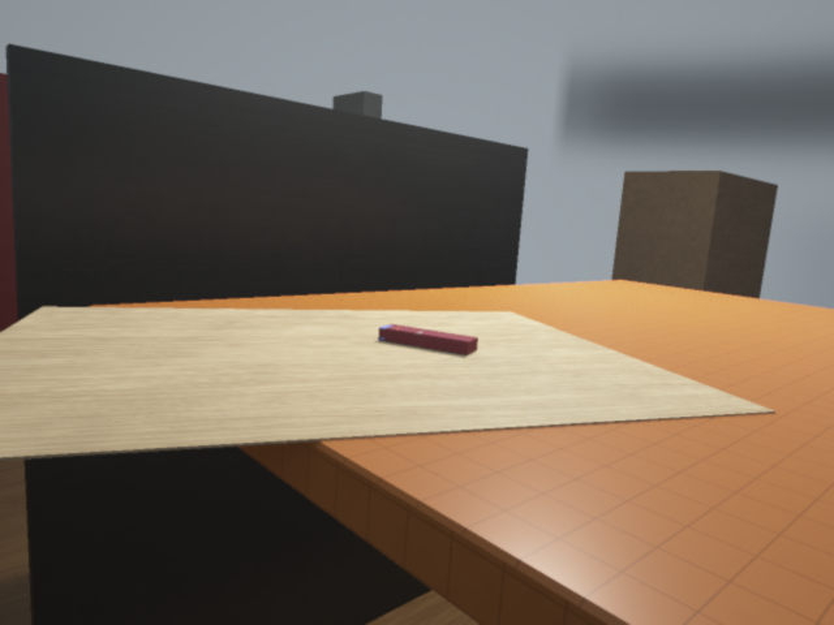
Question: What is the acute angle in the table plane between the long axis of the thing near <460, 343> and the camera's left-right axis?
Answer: 26 degrees.

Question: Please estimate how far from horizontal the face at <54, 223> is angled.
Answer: 90 degrees.

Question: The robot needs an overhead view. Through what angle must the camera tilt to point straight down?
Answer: 81 degrees.

